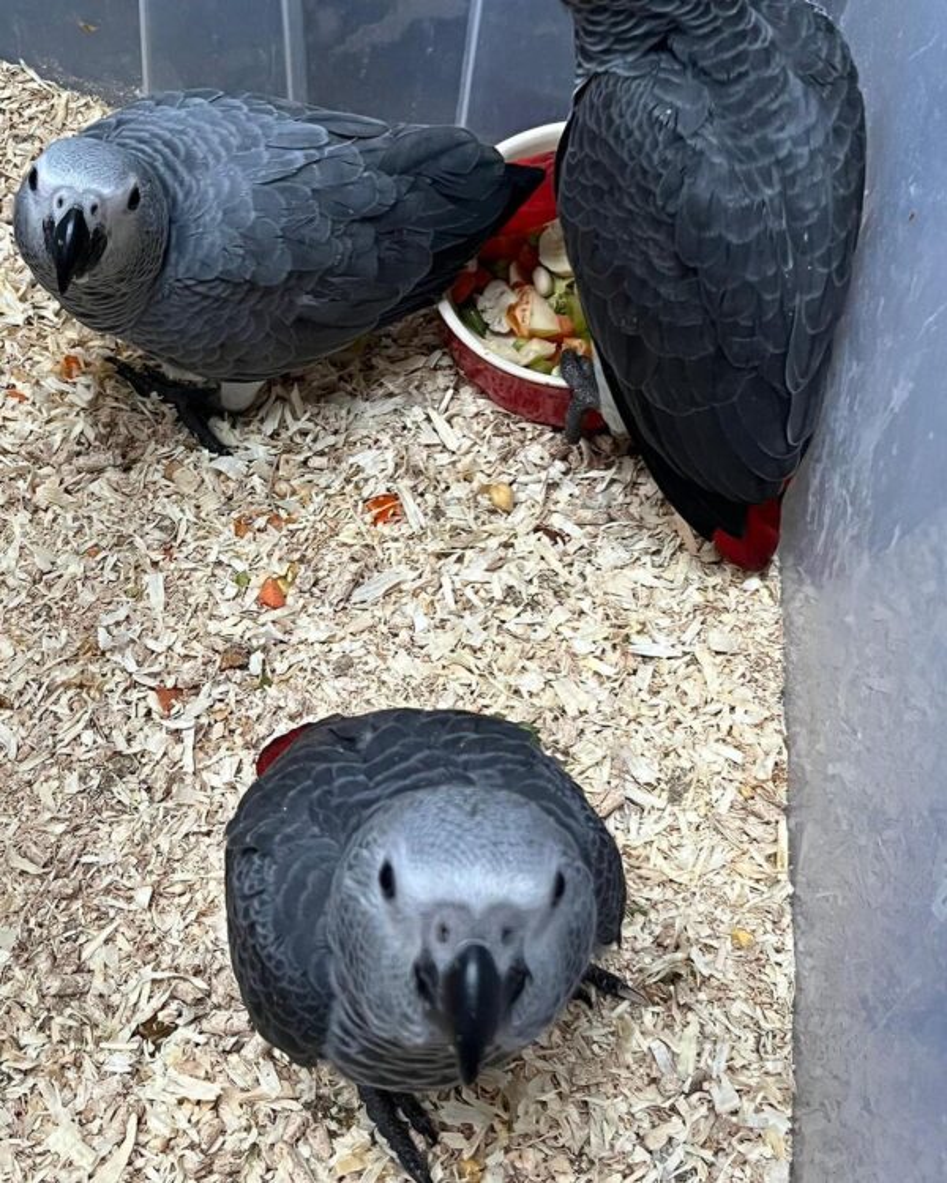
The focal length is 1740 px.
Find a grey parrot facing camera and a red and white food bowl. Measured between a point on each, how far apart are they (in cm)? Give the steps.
Grey parrot facing camera: at (251, 232), depth ≈ 85.3 cm
Red and white food bowl: at (472, 347), depth ≈ 92.7 cm
Difference across the image ≈ 11.8 cm
Depth difference = 92.7 - 85.3 = 7.4 cm
Straight-line distance = sqrt(difference across the image^2 + depth difference^2) = sqrt(11.8^2 + 7.4^2) = 13.9 cm
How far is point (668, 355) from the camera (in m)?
0.814
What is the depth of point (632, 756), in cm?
85.2
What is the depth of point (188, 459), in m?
0.934
